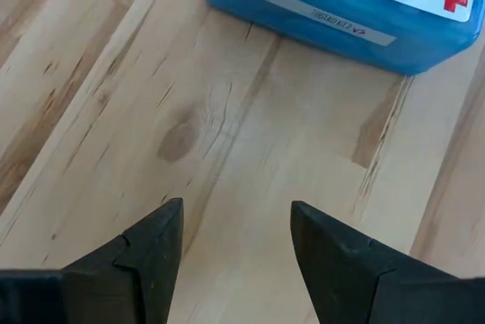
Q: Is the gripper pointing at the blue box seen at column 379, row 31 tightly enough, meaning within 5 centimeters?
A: no
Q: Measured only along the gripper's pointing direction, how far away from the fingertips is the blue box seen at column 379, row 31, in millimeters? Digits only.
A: 77
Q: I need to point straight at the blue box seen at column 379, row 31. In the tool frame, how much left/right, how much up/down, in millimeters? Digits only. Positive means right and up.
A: 80, 70
